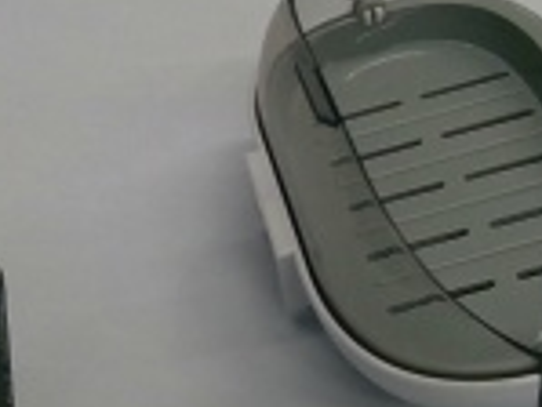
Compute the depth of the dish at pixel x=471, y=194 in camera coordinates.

About 8 inches from the camera.

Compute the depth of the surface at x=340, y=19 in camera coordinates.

About 9 inches from the camera.

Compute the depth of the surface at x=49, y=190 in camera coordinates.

About 9 inches from the camera.

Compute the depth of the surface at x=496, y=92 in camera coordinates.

About 9 inches from the camera.

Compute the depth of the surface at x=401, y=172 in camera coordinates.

About 9 inches from the camera.

